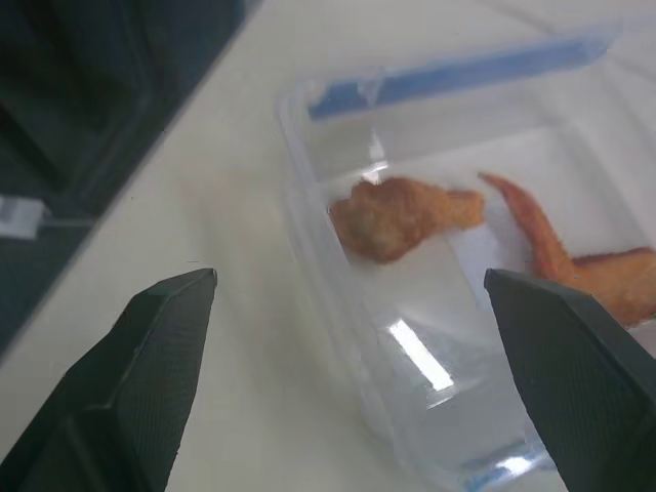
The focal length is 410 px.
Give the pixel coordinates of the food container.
461,267
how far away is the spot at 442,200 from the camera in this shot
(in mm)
185 millimetres
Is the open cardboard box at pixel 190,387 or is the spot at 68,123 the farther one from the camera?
not in the image
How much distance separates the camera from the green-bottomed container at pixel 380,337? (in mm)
no green-bottomed container visible
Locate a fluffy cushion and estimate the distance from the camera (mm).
no fluffy cushion in view
